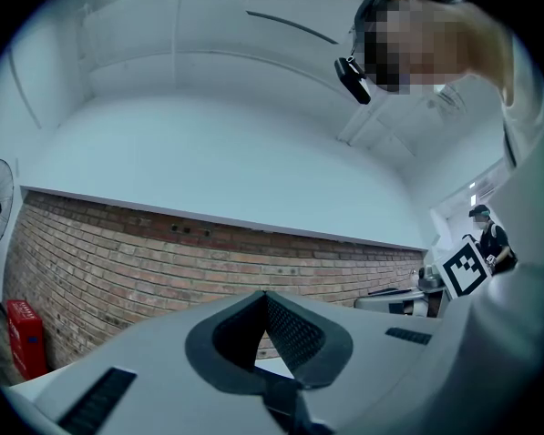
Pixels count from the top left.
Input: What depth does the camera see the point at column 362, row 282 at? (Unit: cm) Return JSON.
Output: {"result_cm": 98.3}
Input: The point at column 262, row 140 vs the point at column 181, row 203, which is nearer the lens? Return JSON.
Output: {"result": "point at column 181, row 203"}
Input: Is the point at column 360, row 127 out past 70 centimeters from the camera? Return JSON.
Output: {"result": true}
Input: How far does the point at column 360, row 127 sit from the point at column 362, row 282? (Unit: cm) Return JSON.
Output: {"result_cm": 193.6}
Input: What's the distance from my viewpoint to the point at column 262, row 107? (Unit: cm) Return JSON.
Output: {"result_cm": 139.9}
